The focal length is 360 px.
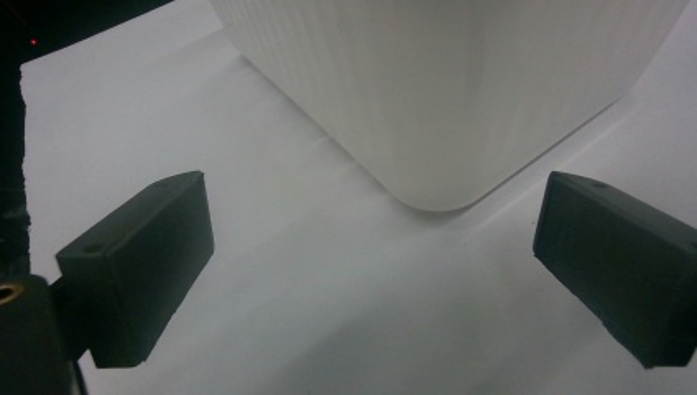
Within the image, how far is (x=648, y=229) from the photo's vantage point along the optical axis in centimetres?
6.1

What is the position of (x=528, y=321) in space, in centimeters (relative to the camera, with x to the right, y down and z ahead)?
(5.7, 3.9, 11.2)

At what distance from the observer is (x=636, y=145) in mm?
147

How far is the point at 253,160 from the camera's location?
0.610 ft

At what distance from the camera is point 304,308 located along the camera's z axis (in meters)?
0.129

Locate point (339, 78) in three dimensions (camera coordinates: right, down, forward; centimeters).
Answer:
(-0.3, -3.9, 11.7)

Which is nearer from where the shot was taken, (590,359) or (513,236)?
(590,359)

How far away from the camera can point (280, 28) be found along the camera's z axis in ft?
0.462

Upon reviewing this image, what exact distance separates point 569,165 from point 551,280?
0.055 meters

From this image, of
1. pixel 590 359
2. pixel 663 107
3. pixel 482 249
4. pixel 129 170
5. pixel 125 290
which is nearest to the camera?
pixel 125 290

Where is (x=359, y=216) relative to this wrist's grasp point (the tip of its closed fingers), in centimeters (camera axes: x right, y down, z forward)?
(-0.5, 0.6, 3.9)

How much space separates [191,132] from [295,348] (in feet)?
0.493

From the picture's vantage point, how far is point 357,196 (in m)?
0.158

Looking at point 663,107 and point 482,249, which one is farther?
point 663,107

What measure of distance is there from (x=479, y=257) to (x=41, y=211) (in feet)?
0.726

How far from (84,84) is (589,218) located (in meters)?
0.349

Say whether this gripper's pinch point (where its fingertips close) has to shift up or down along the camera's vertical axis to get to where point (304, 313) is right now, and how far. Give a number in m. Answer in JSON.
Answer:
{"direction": "down", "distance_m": 0.039}

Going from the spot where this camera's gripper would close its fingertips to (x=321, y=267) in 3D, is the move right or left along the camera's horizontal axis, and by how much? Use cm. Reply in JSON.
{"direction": "left", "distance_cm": 2.0}

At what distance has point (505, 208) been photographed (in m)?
0.140

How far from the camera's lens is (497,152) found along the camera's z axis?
0.115 meters

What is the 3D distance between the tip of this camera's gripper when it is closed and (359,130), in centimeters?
3.3

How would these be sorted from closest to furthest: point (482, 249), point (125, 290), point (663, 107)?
point (125, 290) → point (482, 249) → point (663, 107)

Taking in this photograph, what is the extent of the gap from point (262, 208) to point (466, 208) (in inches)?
3.51

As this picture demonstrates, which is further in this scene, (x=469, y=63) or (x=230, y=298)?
(x=230, y=298)

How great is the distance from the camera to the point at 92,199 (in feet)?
0.621

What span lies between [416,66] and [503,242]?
0.257 ft

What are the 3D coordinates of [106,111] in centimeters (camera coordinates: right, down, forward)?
(-17.1, -6.1, 24.9)
